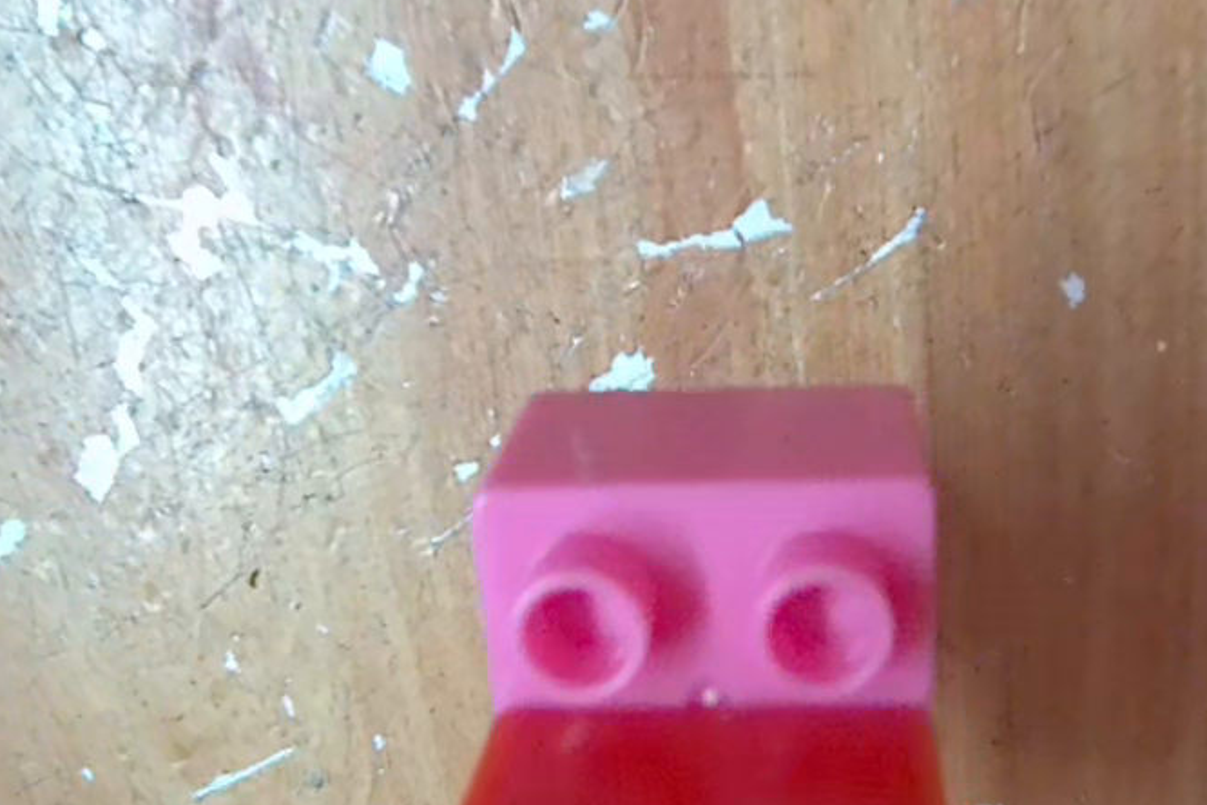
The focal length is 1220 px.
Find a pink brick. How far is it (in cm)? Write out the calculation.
Location: (704, 535)
Opposite edges: (474, 550), (934, 546)
Span in pixels = sqrt((934 - 474)^2 + (550 - 546)^2) = 460 px
Physical span ≈ 3.2 cm
Distance = focal length * physical span / span in pixels = 1220 * 3.2 / 460 = 8.5 cm
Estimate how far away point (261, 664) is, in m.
0.200
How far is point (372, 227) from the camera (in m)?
0.176
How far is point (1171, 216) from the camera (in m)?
0.173
